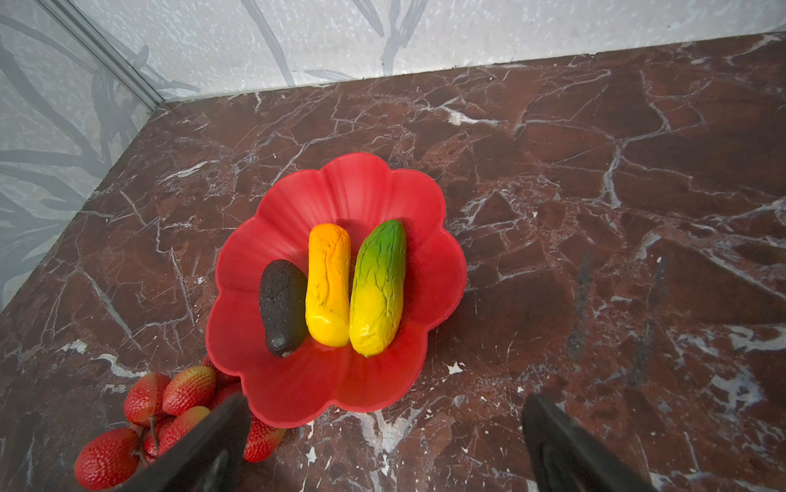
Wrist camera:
Q1. What's the along-axis gap between the gripper tips and the fruit bowl @ 353,193, in m?
A1. about 0.259 meters

Q2. The yellow fruit @ 328,238: nearer than 0.51 meters to the end effector's fingertips?
A2. yes

Q3. left or right of the gripper, the fruit bowl @ 353,193?
A3. left

